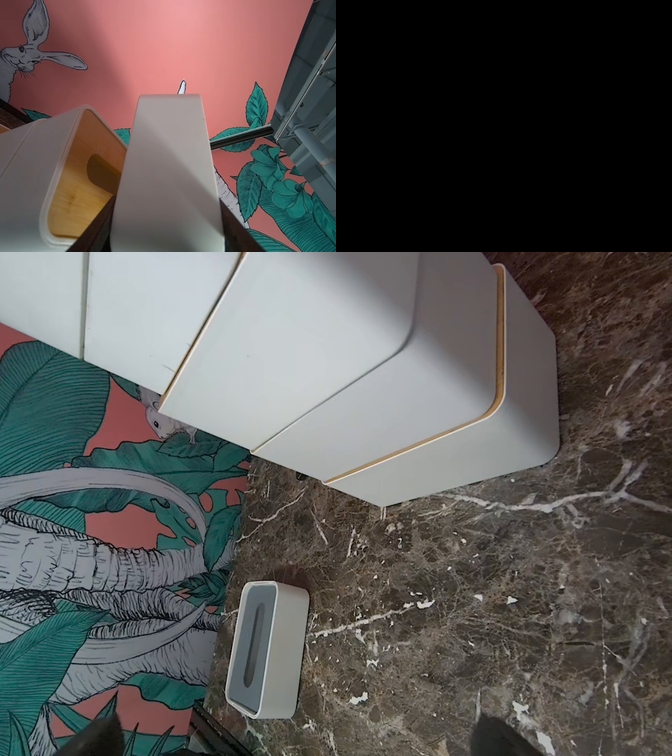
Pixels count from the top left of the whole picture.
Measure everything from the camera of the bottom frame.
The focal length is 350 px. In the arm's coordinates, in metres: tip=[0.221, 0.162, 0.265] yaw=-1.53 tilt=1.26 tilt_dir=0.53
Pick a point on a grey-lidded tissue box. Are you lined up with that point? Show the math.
Grey-lidded tissue box: at (264, 647)
Going straight down, the gripper lands at: (631, 749)
Offset right in the image ≈ -0.359 m
Offset up in the image ≈ 0.122 m
Image right, in the arm's axes = (cos(yaw), sin(yaw)) = (cos(-1.53), sin(-1.53)) = (0.041, -0.999)
Image up, in the arm's axes = (-sin(yaw), cos(yaw)) = (0.999, 0.041)
Move = offset right × image right + offset up × image up = -0.359 × (0.041, -0.999) + 0.122 × (0.999, 0.041) = (0.107, 0.364) m
Target = tip + move = (0.221, 0.162) + (0.107, 0.364) = (0.328, 0.526) m
Distance to move = √(0.107² + 0.364²) = 0.379 m
Lined up (within 0.02 m)? 0.379 ≥ 0.02, so no
